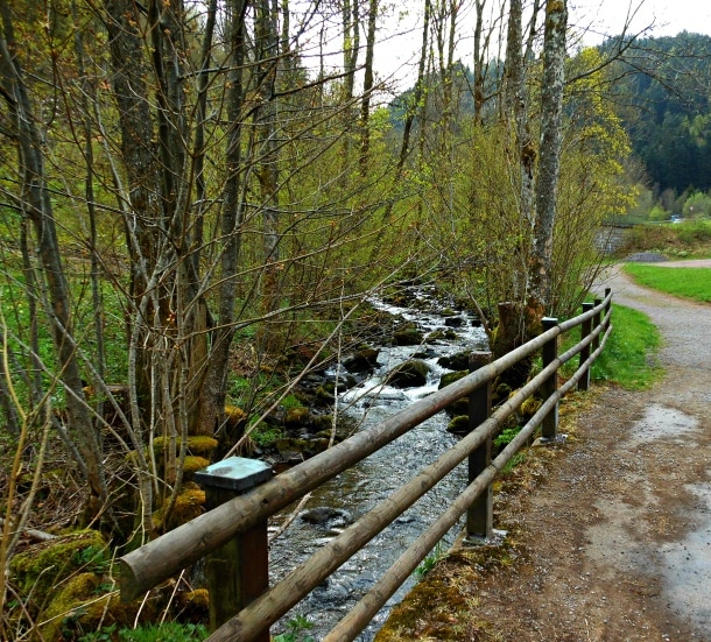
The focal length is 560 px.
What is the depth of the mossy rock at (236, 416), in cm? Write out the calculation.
Edges: (224, 415), (246, 415)
Physical size ≈ 26.5 cm
Size in pixels = 246 - 224 = 22 px
Depth = focal length × physical size / size in pixels = 560 × 26.5 / 22 = 674.5 cm
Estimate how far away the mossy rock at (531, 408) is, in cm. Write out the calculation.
Edges: (539, 400), (524, 420)
Physical size ≈ 31.9 cm
Size in pixels = √((539 - 524)² + (420 - 400)²) = 25 px
Depth = focal length × physical size / size in pixels = 560 × 31.9 / 25 = 714.6 cm
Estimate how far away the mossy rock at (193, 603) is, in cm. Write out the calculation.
Edges: (195, 589), (195, 623)
Physical size ≈ 23.8 cm
Size in pixels = 623 - 589 = 34 px
Depth = focal length × physical size / size in pixels = 560 × 23.8 / 34 = 392.0 cm
